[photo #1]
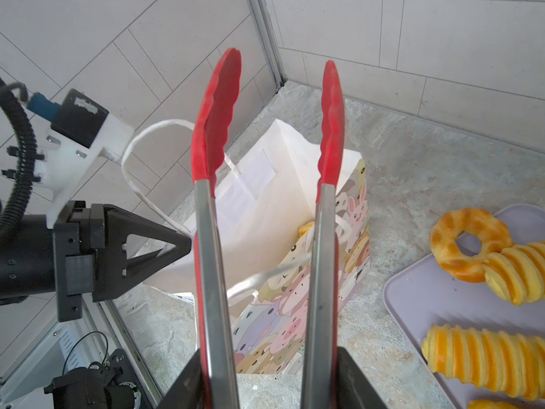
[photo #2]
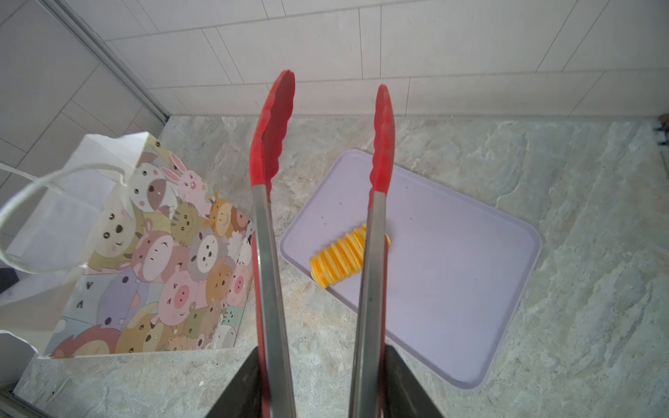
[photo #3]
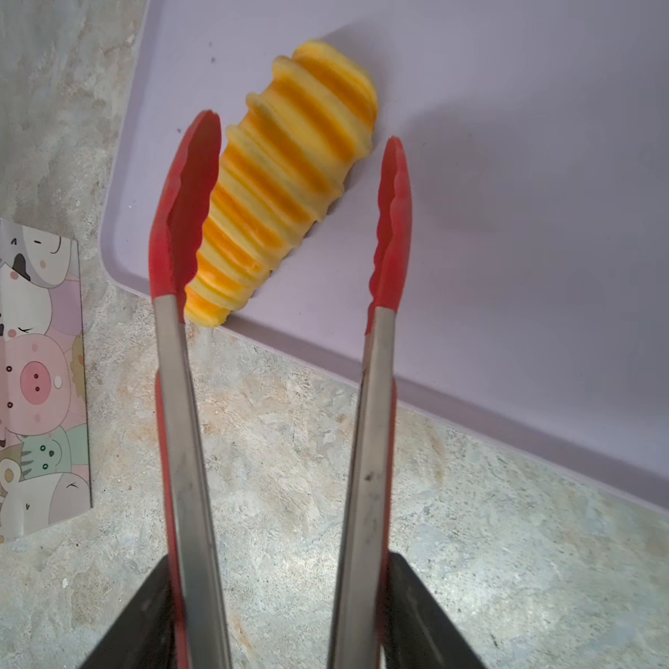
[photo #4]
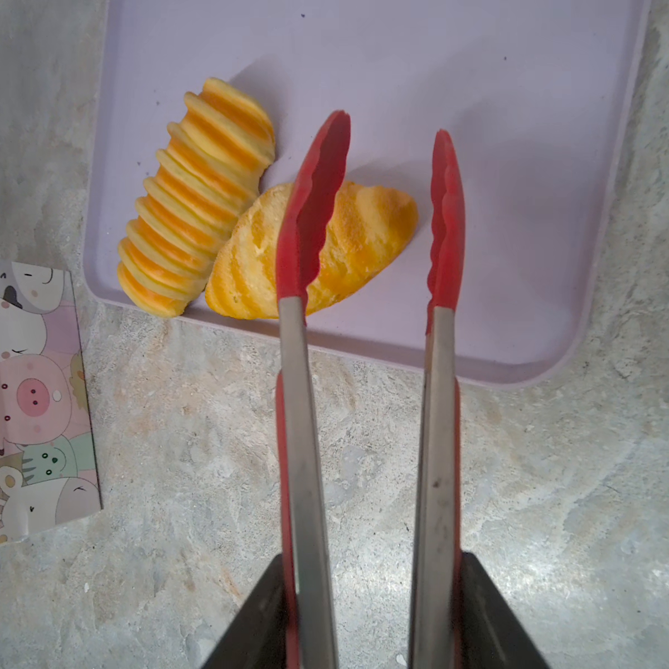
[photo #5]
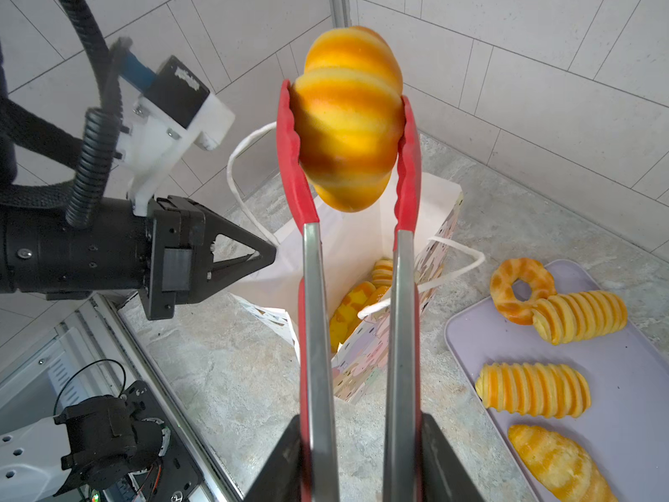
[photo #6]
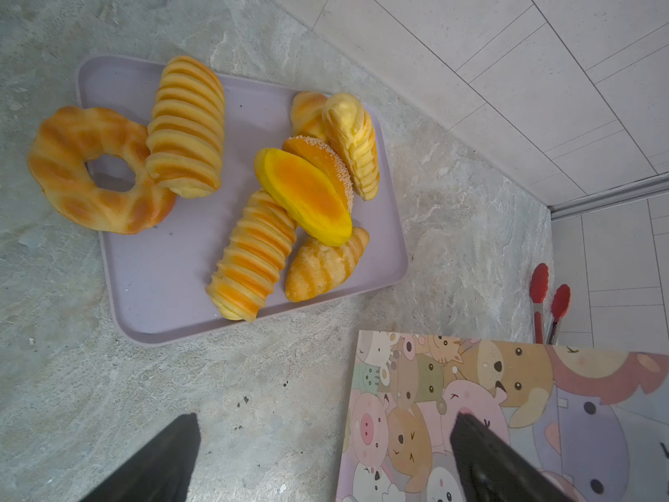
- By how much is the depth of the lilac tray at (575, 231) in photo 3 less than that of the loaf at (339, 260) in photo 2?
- 0.233 metres
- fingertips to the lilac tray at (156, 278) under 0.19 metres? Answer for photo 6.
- no
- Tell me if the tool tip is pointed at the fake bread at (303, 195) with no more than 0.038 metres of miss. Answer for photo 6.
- yes
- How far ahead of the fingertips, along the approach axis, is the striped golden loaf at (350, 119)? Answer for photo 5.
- around 0.070 metres
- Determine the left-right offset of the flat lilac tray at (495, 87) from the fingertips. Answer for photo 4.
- 0.064 metres right
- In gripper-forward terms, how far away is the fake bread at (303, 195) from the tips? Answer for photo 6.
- around 0.225 metres
